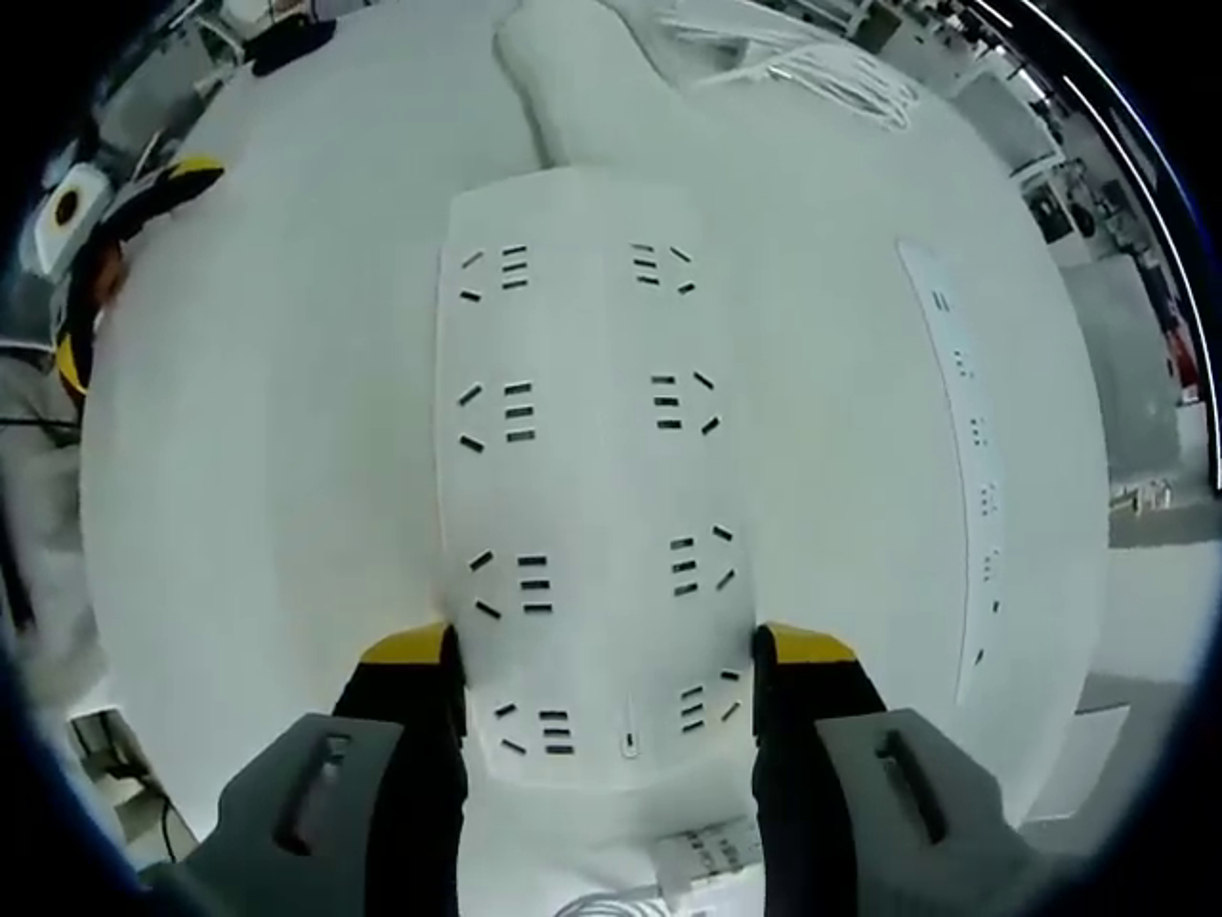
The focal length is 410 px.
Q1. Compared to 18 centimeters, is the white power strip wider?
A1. Nope

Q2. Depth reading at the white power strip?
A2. 11.0 centimeters

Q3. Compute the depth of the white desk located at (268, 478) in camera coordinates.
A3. 11.7 centimeters

